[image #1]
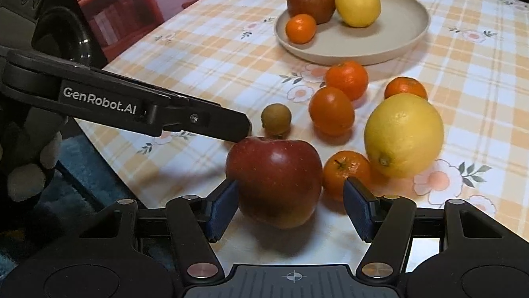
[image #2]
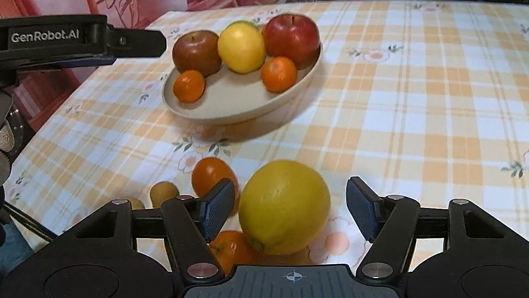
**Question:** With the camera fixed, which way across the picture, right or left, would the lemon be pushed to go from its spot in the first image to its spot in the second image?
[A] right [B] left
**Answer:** B

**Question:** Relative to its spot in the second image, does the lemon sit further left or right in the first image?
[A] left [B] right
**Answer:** B

